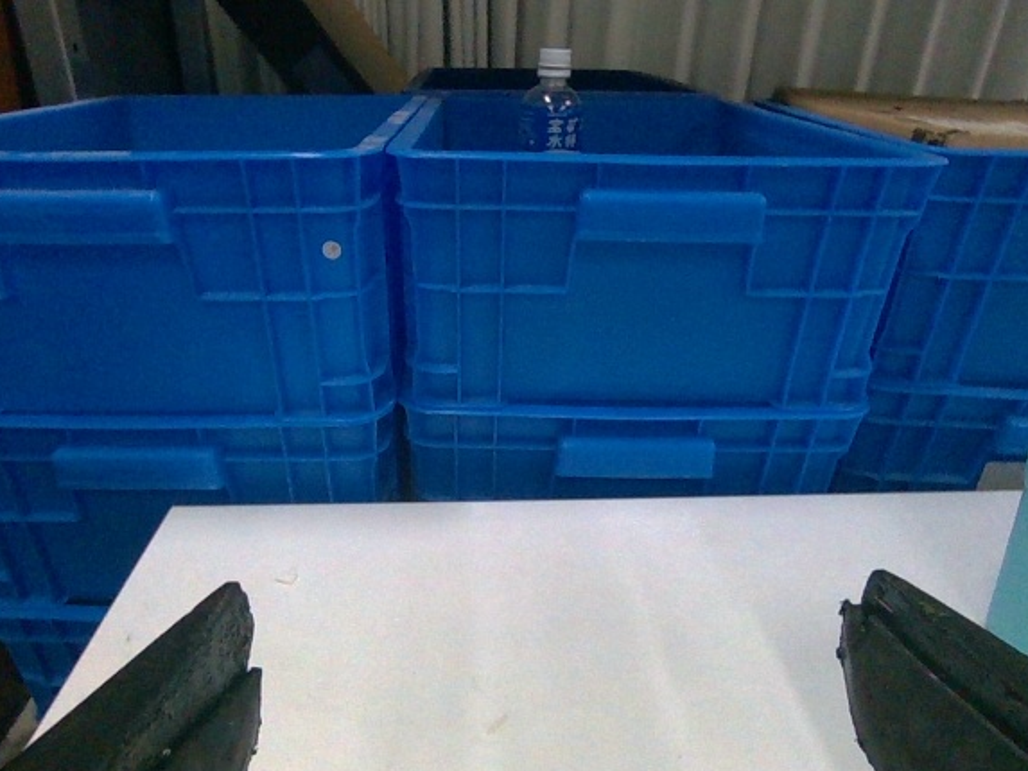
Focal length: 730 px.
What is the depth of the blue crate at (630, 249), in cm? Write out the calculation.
Real span ≈ 29.9 cm
Endpoints: (407, 248), (900, 252)
Span in the image = √((900 − 407)² + (252 − 248)²) = 493 px
Distance from the camera = focal length × real span / span in the image = 730 × 29.9 / 493 = 44.3 cm
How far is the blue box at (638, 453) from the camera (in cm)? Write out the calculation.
Real span ≈ 30.1 cm
Endpoints: (411, 451), (841, 455)
Span in the image = √((841 − 411)² + (455 − 451)²) = 430 px
Distance from the camera = focal length × real span / span in the image = 730 × 30.1 / 430 = 51.1 cm
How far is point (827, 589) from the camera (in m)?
0.41
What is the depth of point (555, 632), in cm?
38.0
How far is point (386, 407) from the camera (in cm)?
46.5
